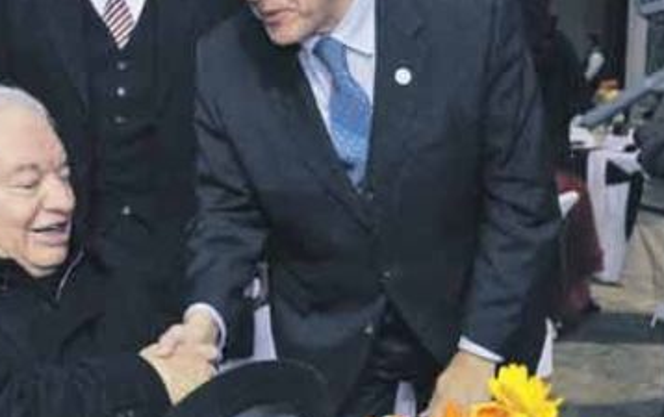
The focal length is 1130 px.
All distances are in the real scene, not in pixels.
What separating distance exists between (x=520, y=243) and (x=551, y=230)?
0.24 ft

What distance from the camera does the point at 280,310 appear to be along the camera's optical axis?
2.21 m

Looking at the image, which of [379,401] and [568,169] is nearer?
[379,401]

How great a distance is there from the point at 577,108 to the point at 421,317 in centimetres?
256

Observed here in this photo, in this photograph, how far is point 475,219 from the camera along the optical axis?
212 centimetres

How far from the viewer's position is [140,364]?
1.76 metres

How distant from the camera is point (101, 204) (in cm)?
247

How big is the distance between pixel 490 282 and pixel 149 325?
62 cm

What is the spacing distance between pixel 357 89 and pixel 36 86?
0.76 meters

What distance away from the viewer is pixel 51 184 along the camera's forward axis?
5.92ft

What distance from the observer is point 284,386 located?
158cm

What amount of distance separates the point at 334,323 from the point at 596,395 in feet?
7.43

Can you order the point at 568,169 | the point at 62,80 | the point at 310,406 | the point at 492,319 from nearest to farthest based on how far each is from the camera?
the point at 310,406, the point at 492,319, the point at 62,80, the point at 568,169

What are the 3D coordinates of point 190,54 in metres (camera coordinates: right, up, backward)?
(-0.30, 0.33, -2.46)

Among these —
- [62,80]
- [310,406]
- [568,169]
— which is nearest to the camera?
[310,406]

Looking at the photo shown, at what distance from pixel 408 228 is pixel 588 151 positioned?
3.67 metres

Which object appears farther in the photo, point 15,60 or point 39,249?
point 15,60

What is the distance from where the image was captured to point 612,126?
5854 mm

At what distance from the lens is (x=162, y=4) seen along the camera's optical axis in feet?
8.04

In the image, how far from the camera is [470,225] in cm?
212

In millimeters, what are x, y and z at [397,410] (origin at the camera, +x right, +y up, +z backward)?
(130, -399, -2226)

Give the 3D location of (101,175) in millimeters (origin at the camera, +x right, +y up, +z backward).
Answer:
(-486, 71, -2478)

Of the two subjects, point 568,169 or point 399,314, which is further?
point 568,169
